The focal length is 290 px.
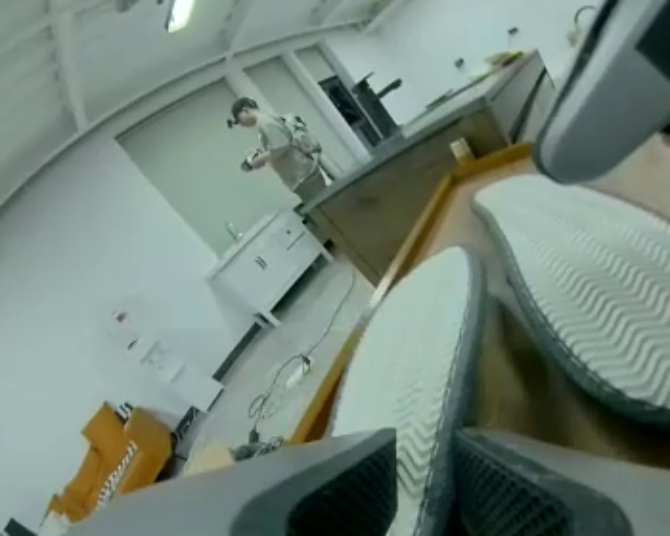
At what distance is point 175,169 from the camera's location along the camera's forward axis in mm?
2995

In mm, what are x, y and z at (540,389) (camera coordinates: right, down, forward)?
(94, 58, 106)

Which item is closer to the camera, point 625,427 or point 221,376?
point 625,427

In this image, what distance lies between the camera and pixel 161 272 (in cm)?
273.7

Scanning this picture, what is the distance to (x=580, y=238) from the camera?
12.5 centimetres

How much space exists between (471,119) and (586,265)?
299 mm

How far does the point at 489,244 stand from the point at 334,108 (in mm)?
4473

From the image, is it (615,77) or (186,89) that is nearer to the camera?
(615,77)

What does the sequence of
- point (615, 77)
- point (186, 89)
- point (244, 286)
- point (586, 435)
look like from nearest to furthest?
point (615, 77), point (586, 435), point (244, 286), point (186, 89)

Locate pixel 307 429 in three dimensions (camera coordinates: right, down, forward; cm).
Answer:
(-2.2, 10.3, 17.5)

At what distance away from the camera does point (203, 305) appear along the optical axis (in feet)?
9.483

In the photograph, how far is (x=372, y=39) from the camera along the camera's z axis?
4.575m

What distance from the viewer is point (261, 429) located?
158.3 cm

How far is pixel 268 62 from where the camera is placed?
12.215 feet

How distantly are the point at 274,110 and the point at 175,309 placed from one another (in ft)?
8.764

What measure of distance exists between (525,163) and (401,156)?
0.201 meters

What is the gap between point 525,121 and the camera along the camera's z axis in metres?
0.397

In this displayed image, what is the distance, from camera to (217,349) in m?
2.882

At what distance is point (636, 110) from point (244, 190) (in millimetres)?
3592

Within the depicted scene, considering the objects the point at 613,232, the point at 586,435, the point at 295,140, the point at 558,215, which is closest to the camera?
the point at 586,435

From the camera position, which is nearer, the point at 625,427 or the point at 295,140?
the point at 625,427

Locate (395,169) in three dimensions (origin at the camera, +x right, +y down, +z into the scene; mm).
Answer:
(92, -163, 459)

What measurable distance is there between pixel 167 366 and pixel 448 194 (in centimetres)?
272.0
